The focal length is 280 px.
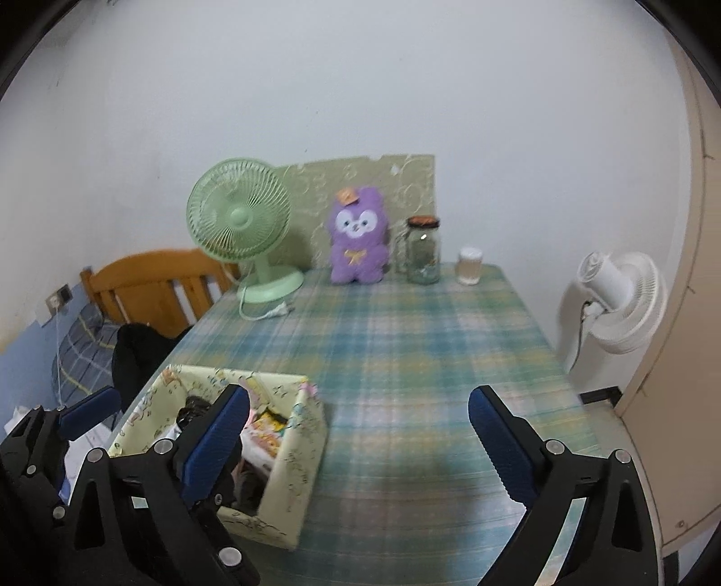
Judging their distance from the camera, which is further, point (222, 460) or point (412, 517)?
point (412, 517)

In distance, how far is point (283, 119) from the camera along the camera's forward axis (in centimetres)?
54.3

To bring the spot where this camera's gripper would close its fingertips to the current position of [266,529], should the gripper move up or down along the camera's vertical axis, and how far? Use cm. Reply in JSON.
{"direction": "down", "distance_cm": 11.7}

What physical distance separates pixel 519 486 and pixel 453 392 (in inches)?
11.70

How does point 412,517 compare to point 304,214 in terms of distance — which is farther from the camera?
point 304,214

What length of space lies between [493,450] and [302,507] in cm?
20.4

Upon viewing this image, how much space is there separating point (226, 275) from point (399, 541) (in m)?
0.767

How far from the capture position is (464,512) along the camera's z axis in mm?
204

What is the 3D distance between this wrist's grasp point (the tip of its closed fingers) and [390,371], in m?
0.273

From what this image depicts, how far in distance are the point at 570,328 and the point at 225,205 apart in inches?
41.68

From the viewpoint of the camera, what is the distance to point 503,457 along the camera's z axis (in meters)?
0.076

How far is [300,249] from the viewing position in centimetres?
72.5

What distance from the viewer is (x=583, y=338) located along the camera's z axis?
0.582m

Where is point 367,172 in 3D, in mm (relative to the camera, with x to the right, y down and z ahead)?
(22, -327, 604)

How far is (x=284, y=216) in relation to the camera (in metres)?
0.528

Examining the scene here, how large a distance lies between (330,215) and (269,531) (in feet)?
2.006

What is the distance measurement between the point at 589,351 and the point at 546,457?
3.781 feet

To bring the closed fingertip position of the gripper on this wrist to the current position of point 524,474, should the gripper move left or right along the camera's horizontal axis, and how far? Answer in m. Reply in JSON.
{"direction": "right", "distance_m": 0.049}

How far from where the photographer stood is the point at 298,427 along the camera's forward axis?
0.219 meters

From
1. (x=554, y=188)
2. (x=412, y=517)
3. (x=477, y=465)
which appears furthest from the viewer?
(x=554, y=188)

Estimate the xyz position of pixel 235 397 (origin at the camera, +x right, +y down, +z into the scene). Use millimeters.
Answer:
(-48, 34, 98)

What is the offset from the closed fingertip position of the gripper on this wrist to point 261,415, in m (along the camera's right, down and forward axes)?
(-0.104, 0.075, 0.137)

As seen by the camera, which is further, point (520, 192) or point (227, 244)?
point (520, 192)

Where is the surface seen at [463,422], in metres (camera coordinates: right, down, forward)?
(0.127, 0.136, 0.300)

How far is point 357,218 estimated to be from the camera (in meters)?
0.596

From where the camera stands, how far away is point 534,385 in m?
0.326

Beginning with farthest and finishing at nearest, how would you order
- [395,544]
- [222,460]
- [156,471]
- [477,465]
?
1. [477,465]
2. [395,544]
3. [222,460]
4. [156,471]
